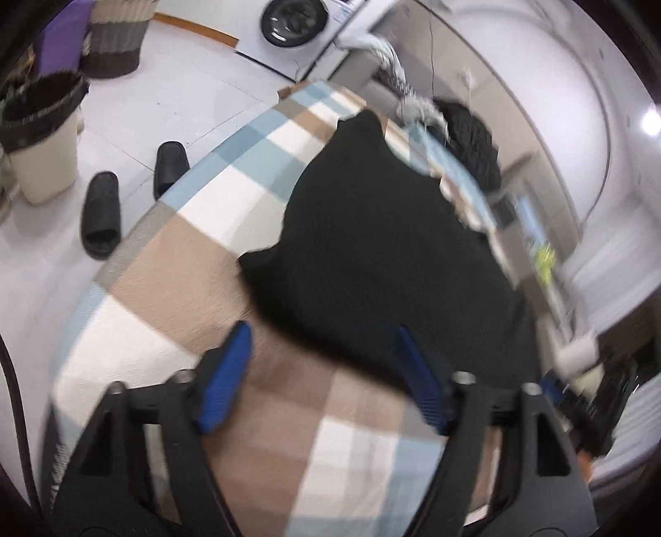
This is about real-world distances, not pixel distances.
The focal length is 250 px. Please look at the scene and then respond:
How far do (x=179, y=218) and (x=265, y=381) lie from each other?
0.11m

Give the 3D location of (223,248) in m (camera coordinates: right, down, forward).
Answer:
(-0.063, -0.009, 0.153)

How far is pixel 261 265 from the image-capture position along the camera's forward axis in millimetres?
146

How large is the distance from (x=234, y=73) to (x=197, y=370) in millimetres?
1834

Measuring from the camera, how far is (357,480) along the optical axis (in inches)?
4.68

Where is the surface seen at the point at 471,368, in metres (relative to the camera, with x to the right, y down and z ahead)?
(0.162, 0.116, 0.227)

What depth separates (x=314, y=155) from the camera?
263 millimetres

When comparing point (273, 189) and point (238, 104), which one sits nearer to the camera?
point (273, 189)

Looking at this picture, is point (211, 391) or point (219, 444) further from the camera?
point (219, 444)

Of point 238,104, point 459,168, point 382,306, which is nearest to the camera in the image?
point 382,306

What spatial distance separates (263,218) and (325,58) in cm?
185.2

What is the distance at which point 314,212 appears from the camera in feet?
0.62

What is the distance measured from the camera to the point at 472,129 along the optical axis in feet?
5.07

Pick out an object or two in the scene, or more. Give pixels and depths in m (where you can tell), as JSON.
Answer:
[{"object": "checked cloth", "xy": [173, 256], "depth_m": 0.131}, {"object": "garment", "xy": [372, 248]}, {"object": "lined bin", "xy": [41, 136]}]

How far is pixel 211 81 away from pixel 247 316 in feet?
5.11

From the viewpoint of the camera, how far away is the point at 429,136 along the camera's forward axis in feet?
4.43

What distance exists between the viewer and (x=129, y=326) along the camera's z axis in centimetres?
9.9

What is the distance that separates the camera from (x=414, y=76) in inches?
68.47
